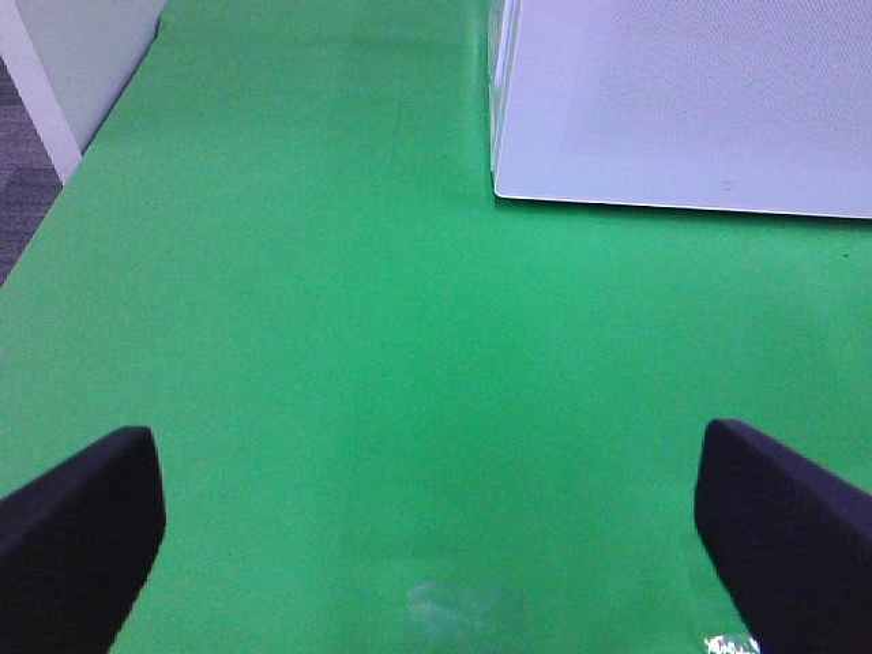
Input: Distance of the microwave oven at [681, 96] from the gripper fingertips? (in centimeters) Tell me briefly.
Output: The distance separating the microwave oven at [681, 96] from the fingertips is 40.1cm.
